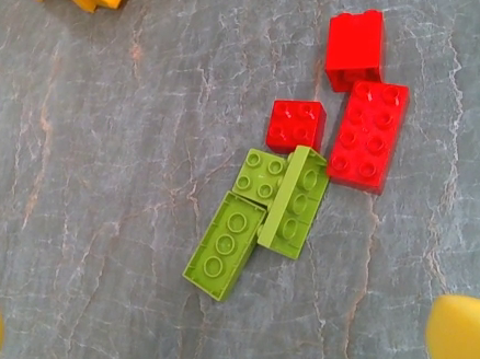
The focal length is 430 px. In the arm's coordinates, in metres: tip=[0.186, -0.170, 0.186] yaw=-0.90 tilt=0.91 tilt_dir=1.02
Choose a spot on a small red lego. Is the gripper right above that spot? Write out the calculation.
Small red lego: at (364, 147)
Going straight down, the gripper lands at: (345, 322)
Offset right in the picture ≈ 0.025 m
Offset up in the picture ≈ 0.095 m
Picture right, in the arm's axes = (cos(yaw), sin(yaw)) = (cos(-0.90), sin(-0.90)) = (0.622, -0.783)
Picture up, in the arm's axes = (-sin(yaw), cos(yaw)) = (0.783, 0.622)
Move = offset right · picture right + offset up · picture up = 0.025 · (0.622, -0.783) + 0.095 · (0.783, 0.622) = (0.090, 0.040) m
Goal = tip + move = (0.186, -0.170) + (0.090, 0.040) = (0.276, -0.130) m
Length of the move = √(0.090² + 0.040²) = 0.098 m
Lined up (within 0.02 m)? 0.098 ≥ 0.02, so no
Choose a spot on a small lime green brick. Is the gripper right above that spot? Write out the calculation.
Small lime green brick: at (214, 268)
Going straight down, the gripper lands at: (345, 322)
Offset right in the picture ≈ -0.078 m
Offset up in the picture ≈ 0.034 m
Picture right, in the arm's axes = (cos(yaw), sin(yaw)) = (cos(-0.90), sin(-0.90)) = (0.622, -0.783)
Picture up, in the arm's axes = (-sin(yaw), cos(yaw)) = (0.783, 0.622)
Move = offset right · picture right + offset up · picture up = -0.078 · (0.622, -0.783) + 0.034 · (0.783, 0.622) = (-0.022, 0.082) m
Goal = tip + move = (0.186, -0.170) + (-0.022, 0.082) = (0.164, -0.088) m
Length of the move = √((-0.022)² + 0.082²) = 0.085 m
Lined up (within 0.02 m)? 0.085 ≥ 0.02, so no
